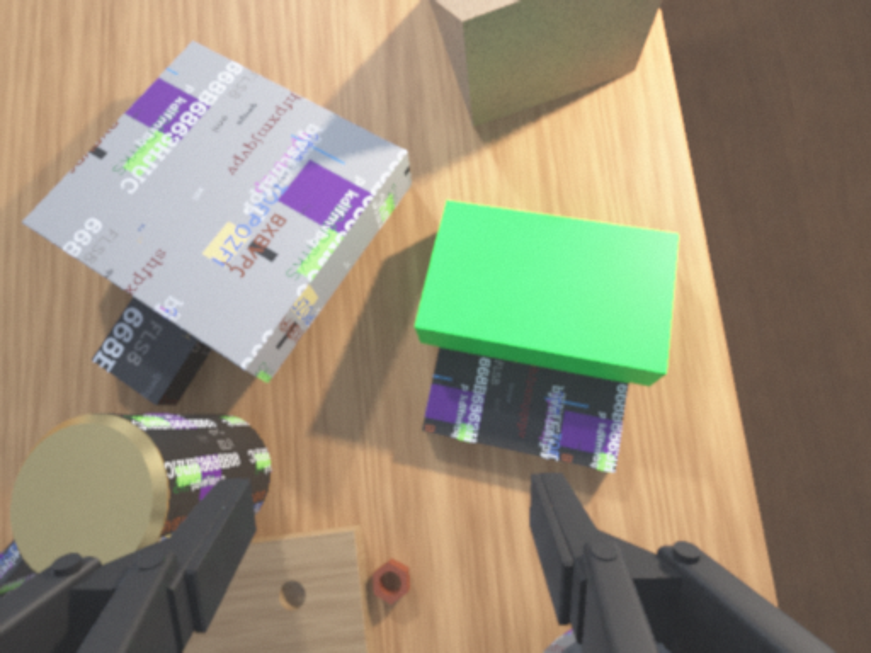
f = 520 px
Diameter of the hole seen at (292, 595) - 1.6 cm
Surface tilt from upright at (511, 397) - 90 degrees
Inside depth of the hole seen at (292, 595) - 0.7 cm
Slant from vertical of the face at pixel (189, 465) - 0 degrees
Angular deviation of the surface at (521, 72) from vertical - 0 degrees
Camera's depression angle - 78 degrees
